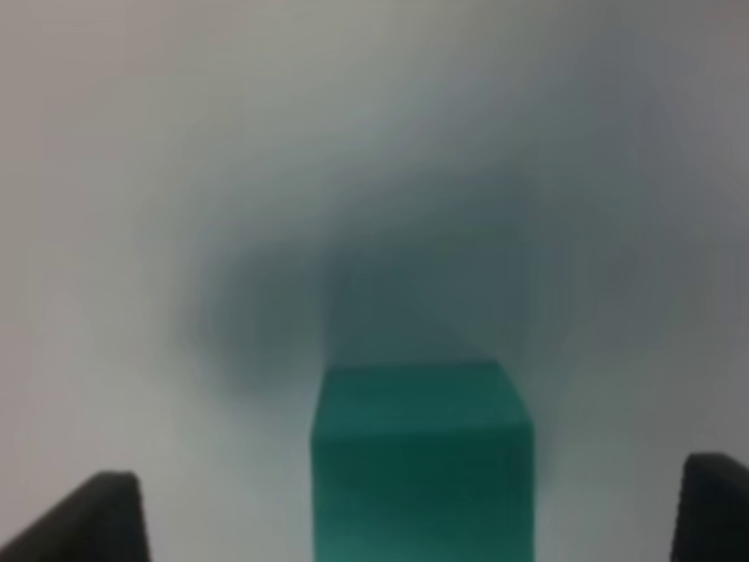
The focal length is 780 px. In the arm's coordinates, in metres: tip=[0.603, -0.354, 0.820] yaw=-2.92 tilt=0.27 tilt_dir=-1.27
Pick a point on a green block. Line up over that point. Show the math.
Green block: pixel (422, 448)
Spot straight below the gripper: (390, 477)
Gap right in the picture ~ 0.005 m
Gap up in the picture ~ 0.005 m
Picture right, in the arm's axes = (cos(yaw), sin(yaw)) = (cos(-2.92), sin(-2.92)) = (-0.976, -0.220)
Picture up, in the arm's axes = (-sin(yaw), cos(yaw)) = (0.220, -0.976)
Move = gap right * picture right + gap up * picture up = 0.005 * (-0.976, -0.220) + 0.005 * (0.220, -0.976) = (-0.004, -0.006) m
Target = tip + move = (0.603, -0.354) + (-0.004, -0.006) = (0.599, -0.360) m
Length of the move = sqrt((-0.004)**2 + (-0.006)**2) = 0.007 m
Lined up before the move (within 0.02 m)? 0.007 < 0.02, so yes
